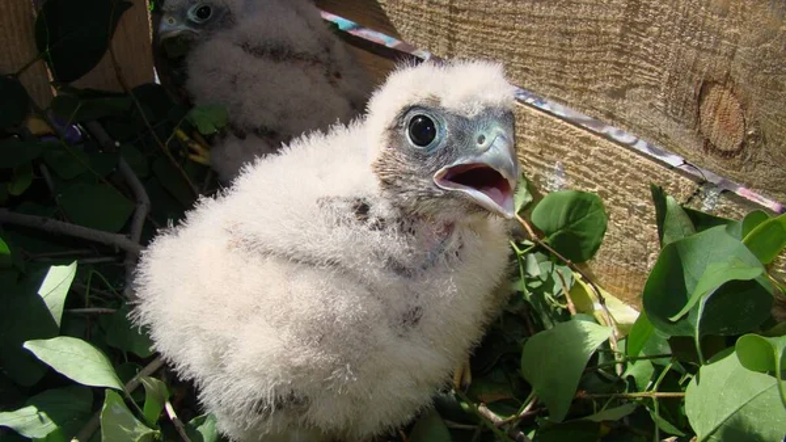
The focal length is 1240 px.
(1) Tell me the distance between the camera and the spot at (112, 134).
(A) 61.5 cm (B) 36.6 cm
Solution: (A)
(2) How far off is the green leaf at (687, 280) from the knot in wood at (721, 120)?
(A) 7.0 cm (B) 3.3 cm
Solution: (A)
(3) How far off is the green leaf at (687, 280) from whoever took this picture?
(A) 45.8 cm (B) 214.8 cm (C) 99.2 cm (D) 21.1 cm
Solution: (A)
(4) Compute the depth of the knot in wood in camera coordinates.
(A) 48.6 cm (B) 15.2 cm (C) 86.8 cm (D) 27.2 cm
Solution: (A)
(5) Roughly how far is the spot at (422, 291) from the spot at (112, 134) in the actual scene?
(A) 22.3 cm (B) 8.0 cm (C) 13.4 cm
Solution: (A)
